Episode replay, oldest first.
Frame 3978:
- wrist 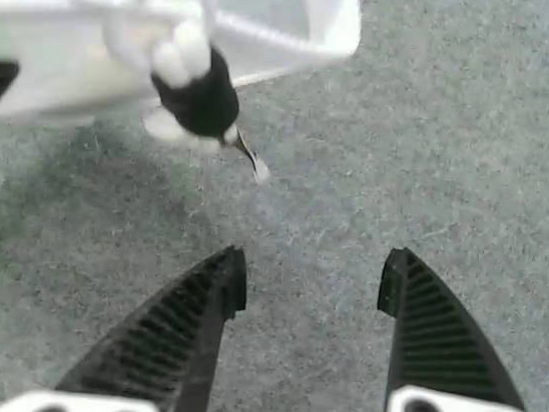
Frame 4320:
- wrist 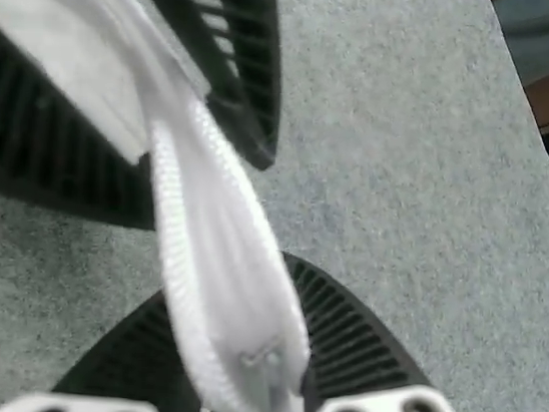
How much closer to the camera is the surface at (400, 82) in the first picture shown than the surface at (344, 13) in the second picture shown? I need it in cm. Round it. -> 8 centimeters
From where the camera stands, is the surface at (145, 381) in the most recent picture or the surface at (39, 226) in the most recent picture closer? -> the surface at (145, 381) in the most recent picture
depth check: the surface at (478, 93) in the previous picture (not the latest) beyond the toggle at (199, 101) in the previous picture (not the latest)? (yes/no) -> yes
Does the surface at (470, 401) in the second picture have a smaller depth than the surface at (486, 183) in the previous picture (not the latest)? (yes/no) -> no
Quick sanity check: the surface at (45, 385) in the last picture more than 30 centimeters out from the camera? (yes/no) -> no
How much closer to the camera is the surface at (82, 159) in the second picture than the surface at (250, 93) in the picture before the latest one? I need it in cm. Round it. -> 23 centimeters
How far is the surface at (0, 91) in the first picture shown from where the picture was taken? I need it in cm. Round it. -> 13 centimeters
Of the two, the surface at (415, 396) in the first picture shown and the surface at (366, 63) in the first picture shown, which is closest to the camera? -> the surface at (415, 396) in the first picture shown
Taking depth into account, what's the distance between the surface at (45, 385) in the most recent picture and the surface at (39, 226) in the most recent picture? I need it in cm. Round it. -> 9 centimeters
